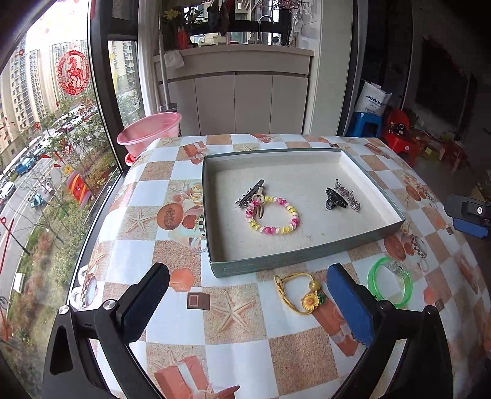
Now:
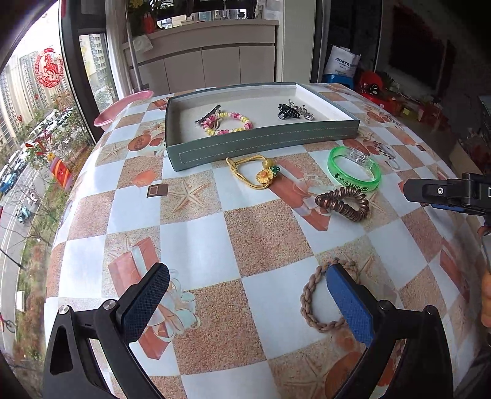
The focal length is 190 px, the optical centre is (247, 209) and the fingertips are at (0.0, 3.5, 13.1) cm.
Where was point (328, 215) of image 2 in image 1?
[358, 341]
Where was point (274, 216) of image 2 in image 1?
[313, 344]
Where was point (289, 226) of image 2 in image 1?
[324, 354]
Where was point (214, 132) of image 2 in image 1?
[258, 227]
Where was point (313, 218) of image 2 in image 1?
[345, 345]
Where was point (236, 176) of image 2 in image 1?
[283, 300]
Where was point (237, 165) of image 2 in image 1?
[283, 284]
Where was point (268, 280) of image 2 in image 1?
[299, 397]
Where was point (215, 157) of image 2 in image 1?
[259, 266]
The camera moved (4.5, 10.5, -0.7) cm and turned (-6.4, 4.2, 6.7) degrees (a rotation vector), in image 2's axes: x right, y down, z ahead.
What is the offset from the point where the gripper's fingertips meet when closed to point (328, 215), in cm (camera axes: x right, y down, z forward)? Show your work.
Same point in image 1: (358, 341)
Lens distortion: too large to triangulate
Depth by eye ≈ 17.2 cm
Right of the camera ≈ 7.8 cm
Down from the camera ≈ 0.6 cm
From the fingertips = (right, down, depth) - fingertips = (7.8, 0.6, 17.2) - (0.0, 3.5, 13.1) = (7.8, -2.9, 4.1) cm
Between the fingers? no
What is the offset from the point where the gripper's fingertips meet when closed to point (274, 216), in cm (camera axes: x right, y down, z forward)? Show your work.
Same point in image 1: (313, 344)
Lens distortion: too large to triangulate
Depth by eye ≈ 17.3 cm
Right of the camera = (x - centre x) * depth / focal length = (274 - 247) * 17.3 / 190 = 2.5 cm
Down from the camera = (y - centre y) * depth / focal length = (216 - 209) * 17.3 / 190 = 0.6 cm
From the fingertips = (right, down, depth) - fingertips = (2.5, 0.6, 17.3) - (0.0, 3.5, 13.1) = (2.5, -2.9, 4.2) cm
Between the fingers? no
